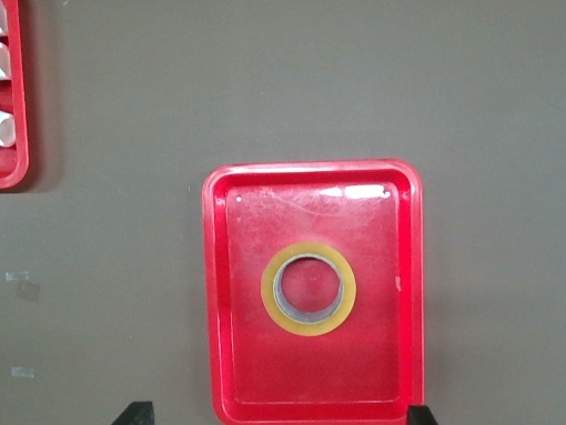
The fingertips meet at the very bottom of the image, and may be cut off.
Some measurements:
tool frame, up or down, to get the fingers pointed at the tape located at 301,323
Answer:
down
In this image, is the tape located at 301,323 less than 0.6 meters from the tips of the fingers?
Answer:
yes
